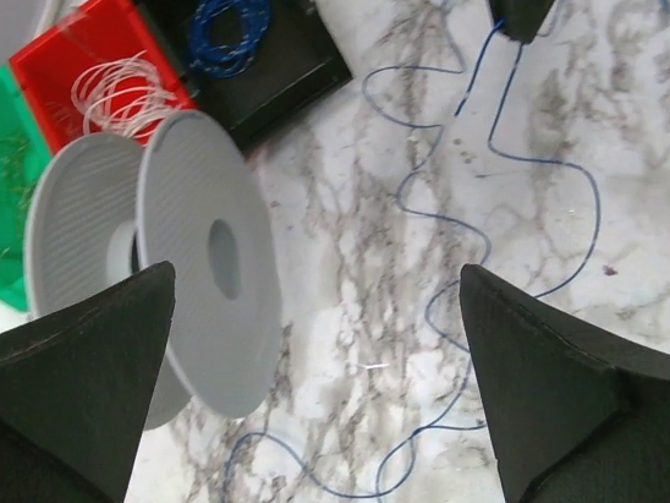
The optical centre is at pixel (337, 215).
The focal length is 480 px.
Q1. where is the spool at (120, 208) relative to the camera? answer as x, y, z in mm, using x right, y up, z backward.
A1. (-143, 4, -315)

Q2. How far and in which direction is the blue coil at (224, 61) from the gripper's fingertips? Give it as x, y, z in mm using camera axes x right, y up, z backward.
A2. (-102, 165, -307)

